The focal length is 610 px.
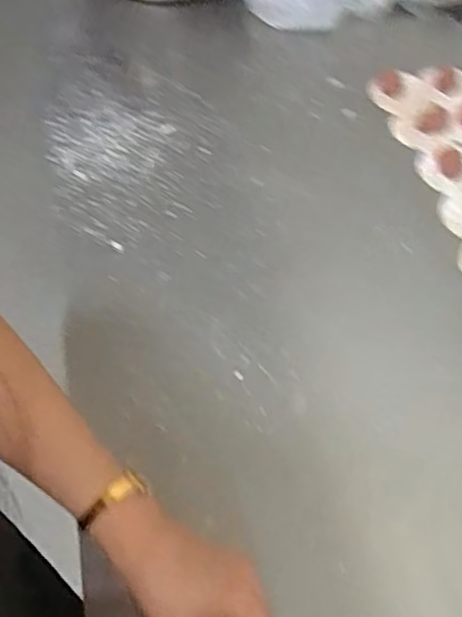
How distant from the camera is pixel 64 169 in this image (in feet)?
2.362

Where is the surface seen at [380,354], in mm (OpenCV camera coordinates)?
(145, 44, 582)

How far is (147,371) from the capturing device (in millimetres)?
568

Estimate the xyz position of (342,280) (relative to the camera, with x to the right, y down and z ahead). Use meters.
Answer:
(0.117, -0.029, 0.633)

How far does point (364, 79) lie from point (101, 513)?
67.2cm

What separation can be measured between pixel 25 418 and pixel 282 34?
706mm

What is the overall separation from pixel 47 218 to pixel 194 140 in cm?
20.1

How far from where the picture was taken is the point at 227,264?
2.127 ft

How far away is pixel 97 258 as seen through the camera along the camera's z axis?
653 millimetres

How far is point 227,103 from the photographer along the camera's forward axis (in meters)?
0.808

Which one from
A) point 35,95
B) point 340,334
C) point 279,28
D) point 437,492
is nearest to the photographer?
point 437,492

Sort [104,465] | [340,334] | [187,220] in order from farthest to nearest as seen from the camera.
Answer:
[187,220]
[340,334]
[104,465]

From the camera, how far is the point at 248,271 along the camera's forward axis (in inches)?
25.29

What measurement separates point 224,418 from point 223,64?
536mm

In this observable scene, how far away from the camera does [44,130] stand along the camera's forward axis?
2.499 ft

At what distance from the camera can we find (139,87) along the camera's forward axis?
81.0 cm

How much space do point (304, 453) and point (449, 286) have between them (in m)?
0.238

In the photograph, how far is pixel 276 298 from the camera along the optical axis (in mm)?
624

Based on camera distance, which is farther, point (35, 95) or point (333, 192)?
point (35, 95)

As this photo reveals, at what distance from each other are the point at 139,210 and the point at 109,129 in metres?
0.144

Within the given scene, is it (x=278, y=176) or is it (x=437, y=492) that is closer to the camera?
(x=437, y=492)

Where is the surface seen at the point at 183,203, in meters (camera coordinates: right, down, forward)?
(-0.051, -0.117, 0.691)

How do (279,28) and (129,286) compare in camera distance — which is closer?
(129,286)
